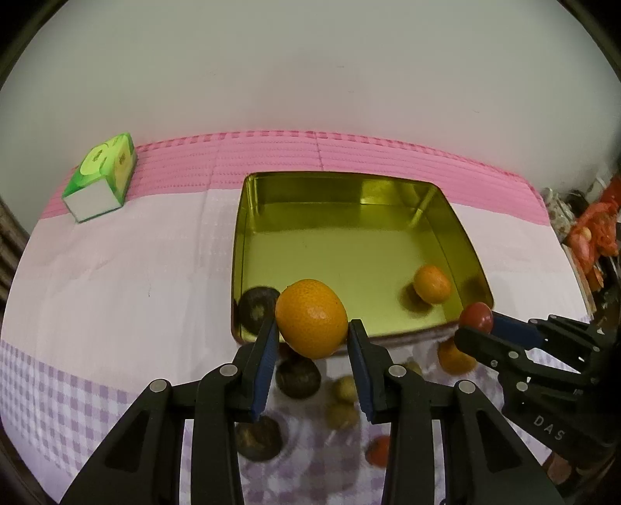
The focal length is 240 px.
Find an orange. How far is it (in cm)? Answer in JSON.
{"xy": [311, 316], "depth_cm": 10.6}
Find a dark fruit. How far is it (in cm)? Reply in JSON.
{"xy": [257, 302], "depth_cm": 18.1}
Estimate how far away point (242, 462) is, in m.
0.13
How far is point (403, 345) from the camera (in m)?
0.20
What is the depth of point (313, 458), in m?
0.14
